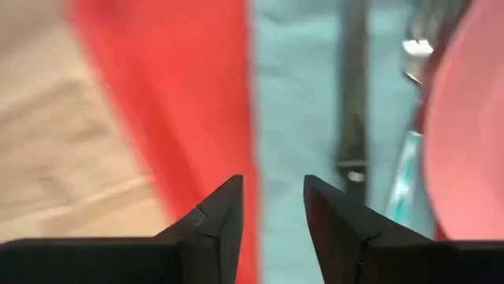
- Which horizontal direction does the plate seen at <472, 118> take toward the dark knife seen at <354, 87> in this image, right or left?
- Left
- Can you confirm whether the fork seen at <417, 47> is to the right of the gripper? True or false?
- True
- The fork seen at <417, 47> stays where it is. Does the plate seen at <472, 118> need to move up or down in the image to get there?
- Up
- are my fingertips right of the napkin seen at <295, 95>? True or false?
- False
